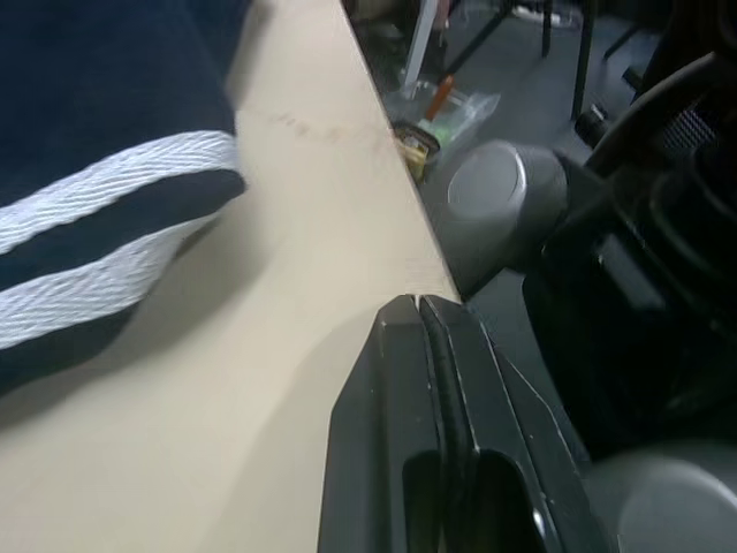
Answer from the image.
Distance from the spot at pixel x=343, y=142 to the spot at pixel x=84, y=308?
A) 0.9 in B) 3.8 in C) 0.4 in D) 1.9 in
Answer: B
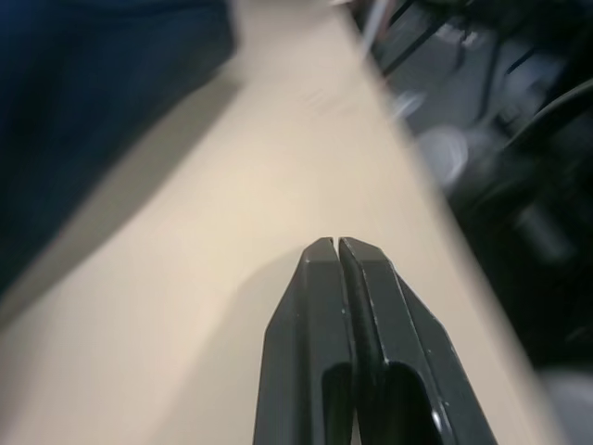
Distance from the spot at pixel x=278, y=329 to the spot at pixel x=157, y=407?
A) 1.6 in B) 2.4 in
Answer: A
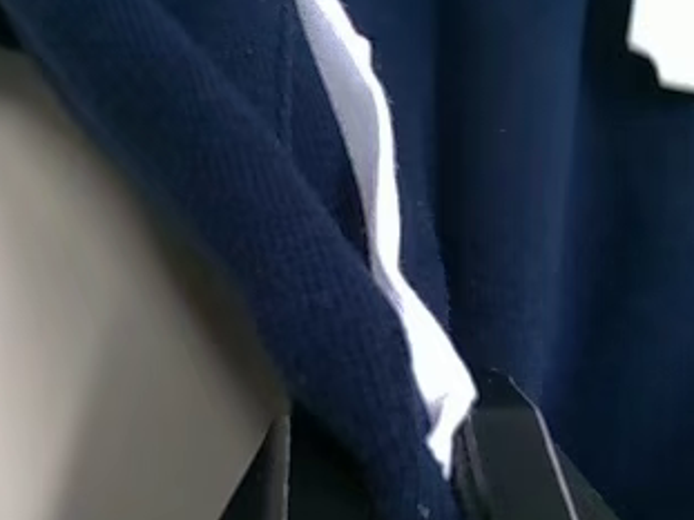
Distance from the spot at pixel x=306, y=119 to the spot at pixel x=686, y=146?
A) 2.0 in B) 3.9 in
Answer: A
